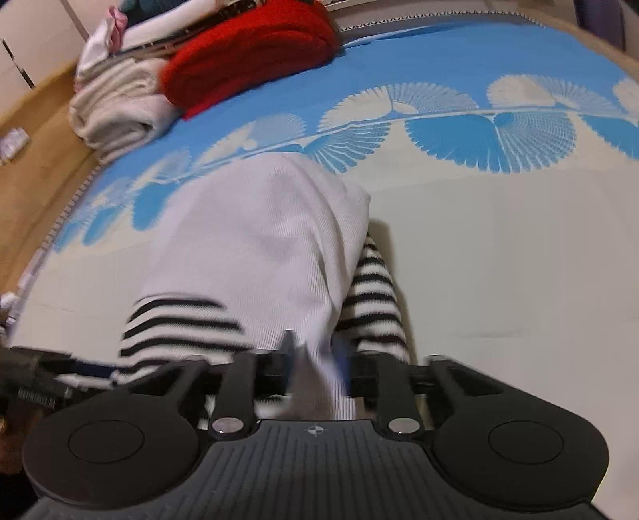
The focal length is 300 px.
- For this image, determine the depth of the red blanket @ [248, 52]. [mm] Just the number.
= 677
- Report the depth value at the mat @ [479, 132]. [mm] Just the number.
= 327
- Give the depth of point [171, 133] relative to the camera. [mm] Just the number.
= 859
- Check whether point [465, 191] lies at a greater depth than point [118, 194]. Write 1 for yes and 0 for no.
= 0
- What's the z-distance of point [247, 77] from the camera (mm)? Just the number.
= 766
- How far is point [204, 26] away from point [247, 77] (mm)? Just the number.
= 264
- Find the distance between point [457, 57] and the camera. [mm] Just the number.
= 496
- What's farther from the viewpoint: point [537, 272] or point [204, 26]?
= point [204, 26]
